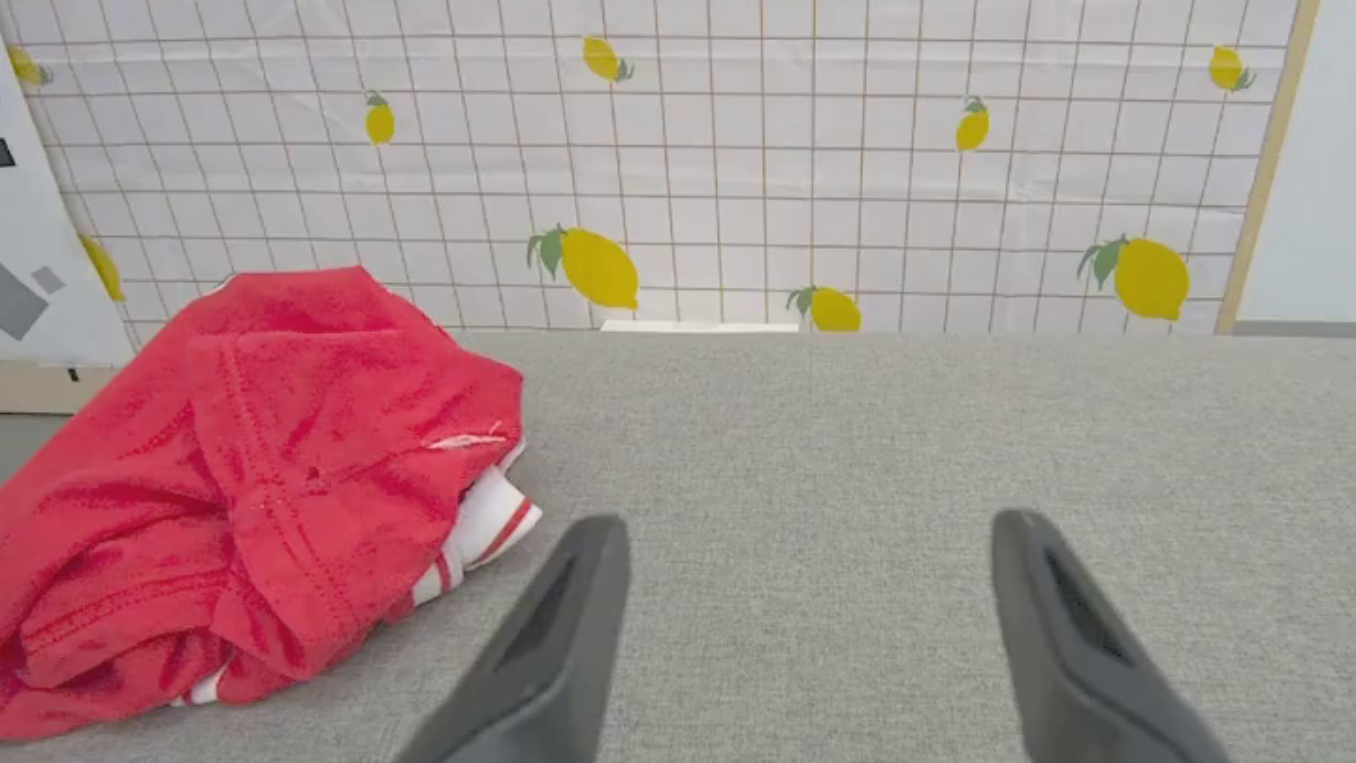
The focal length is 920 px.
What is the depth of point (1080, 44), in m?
0.846
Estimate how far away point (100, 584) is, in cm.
25.8
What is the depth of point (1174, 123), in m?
0.879
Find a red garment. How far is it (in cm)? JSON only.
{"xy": [219, 526], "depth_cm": 27.6}
